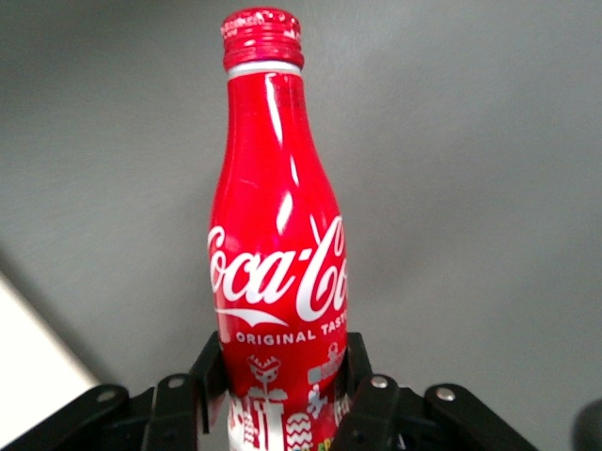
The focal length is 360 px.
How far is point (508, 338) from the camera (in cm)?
34.3
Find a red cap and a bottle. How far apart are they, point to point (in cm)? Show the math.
Red cap: at (264, 33), depth ≈ 11.5 cm
Bottle: at (277, 234), depth ≈ 11.2 cm
Offset across the image ≈ 6.4 cm
Depth offset = 11.5 - 11.2 = 0.3 cm
Distance = √(offset across the image² + depth offset²) = √(6.4² + 0.3²) = 6.4 cm
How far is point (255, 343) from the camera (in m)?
0.118
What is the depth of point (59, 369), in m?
0.273
